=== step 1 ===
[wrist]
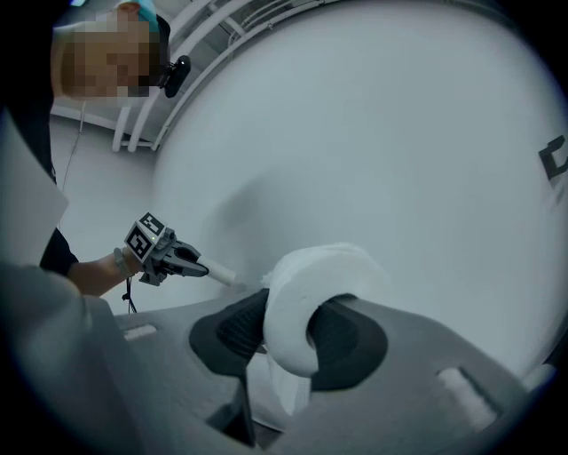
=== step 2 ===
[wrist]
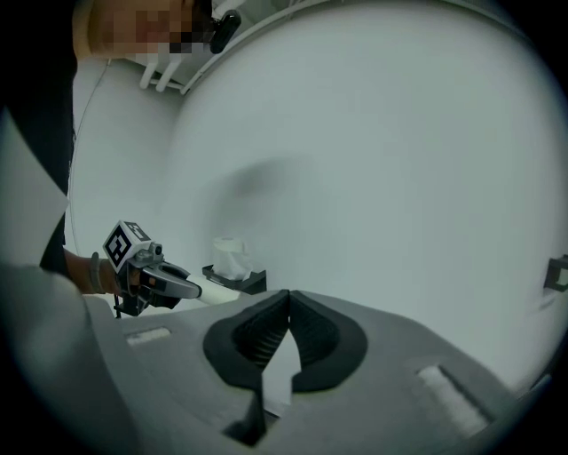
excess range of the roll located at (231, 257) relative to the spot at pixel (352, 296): 2.1 in
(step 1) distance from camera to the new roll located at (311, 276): 3.3 in
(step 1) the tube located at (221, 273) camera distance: 11.9 in
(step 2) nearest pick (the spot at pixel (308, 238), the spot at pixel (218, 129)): the spot at pixel (308, 238)
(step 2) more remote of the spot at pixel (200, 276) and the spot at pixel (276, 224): the spot at pixel (200, 276)
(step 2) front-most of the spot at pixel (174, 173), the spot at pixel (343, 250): the spot at pixel (343, 250)
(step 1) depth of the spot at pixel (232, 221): 15.6 in
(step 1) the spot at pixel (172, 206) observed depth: 25.1 in
